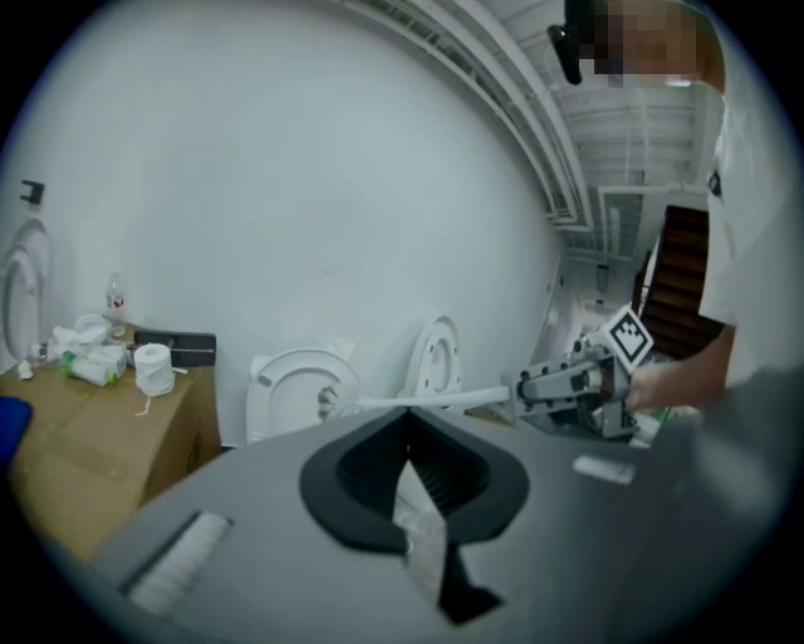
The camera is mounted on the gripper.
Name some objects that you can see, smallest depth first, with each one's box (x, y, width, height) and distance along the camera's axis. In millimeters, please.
white toilet seat: [246, 348, 112, 95], 487 mm
white toilet seat: [401, 316, 61, 80], 1114 mm

